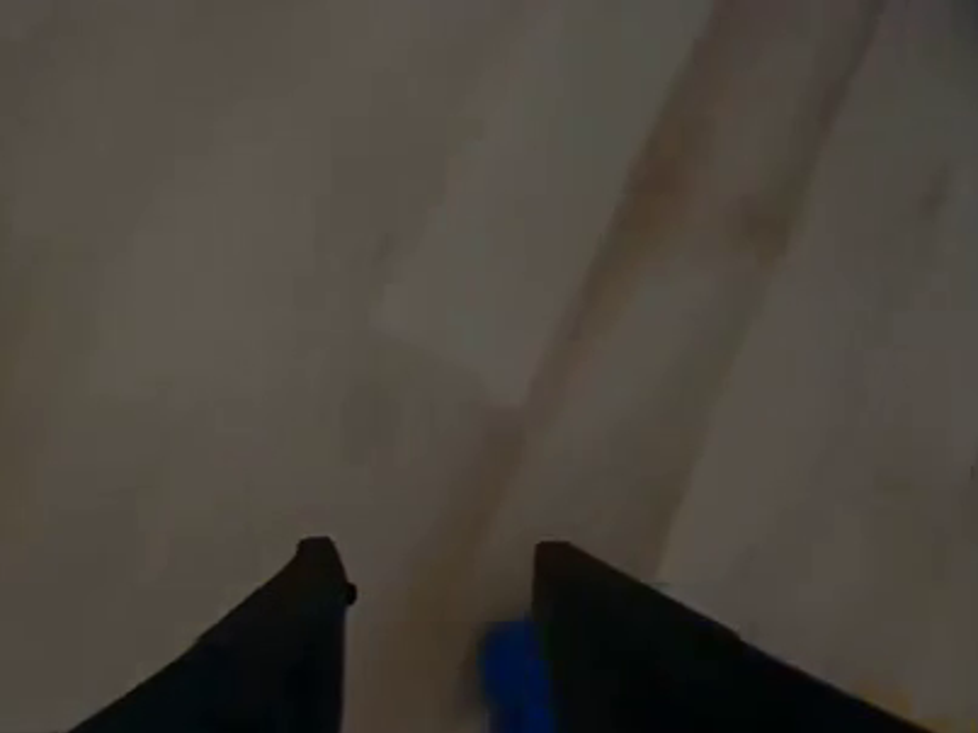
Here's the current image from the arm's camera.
how much the gripper must go left-right, up-down and front-back for touching the small blue block located at 515,705?
[A] 2.0 cm right; 5.5 cm down; 4.3 cm forward
[B] 2.0 cm right; 5.5 cm up; 4.3 cm forward
[C] 2.0 cm left; 5.5 cm down; 4.3 cm forward
[D] 2.0 cm left; 5.5 cm up; 4.3 cm forward
A
